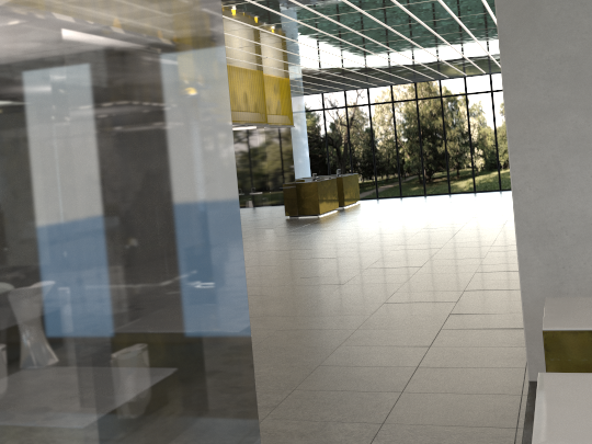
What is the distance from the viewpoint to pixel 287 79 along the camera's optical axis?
39424mm

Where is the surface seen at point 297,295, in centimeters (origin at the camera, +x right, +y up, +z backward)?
(-2, -139, -1821)

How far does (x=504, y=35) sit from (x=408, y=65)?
28.6 meters

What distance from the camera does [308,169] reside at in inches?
2016

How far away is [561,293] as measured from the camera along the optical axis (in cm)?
1072

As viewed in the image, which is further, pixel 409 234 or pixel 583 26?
pixel 409 234

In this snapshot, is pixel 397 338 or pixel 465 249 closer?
pixel 397 338

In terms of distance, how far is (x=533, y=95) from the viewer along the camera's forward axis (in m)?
10.6

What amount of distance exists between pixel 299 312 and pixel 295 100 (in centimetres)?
3426

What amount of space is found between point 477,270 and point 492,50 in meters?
18.0

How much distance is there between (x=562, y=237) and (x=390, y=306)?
594cm

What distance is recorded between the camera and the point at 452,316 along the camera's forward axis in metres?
15.1

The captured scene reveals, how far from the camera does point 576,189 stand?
10589mm

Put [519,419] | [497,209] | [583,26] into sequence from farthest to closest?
[497,209] → [583,26] → [519,419]

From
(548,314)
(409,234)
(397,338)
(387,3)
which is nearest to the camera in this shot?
(548,314)

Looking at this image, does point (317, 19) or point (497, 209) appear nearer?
point (317, 19)

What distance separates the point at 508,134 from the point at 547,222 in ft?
3.35

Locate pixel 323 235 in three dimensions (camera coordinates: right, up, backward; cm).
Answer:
(82, -41, -3122)

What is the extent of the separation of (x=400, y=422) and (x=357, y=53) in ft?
77.9

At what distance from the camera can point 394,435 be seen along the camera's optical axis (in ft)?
29.7

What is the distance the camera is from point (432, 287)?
1816 cm

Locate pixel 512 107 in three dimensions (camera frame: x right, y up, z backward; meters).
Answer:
(2.29, 1.25, -10.66)

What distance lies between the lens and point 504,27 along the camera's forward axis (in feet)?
34.8
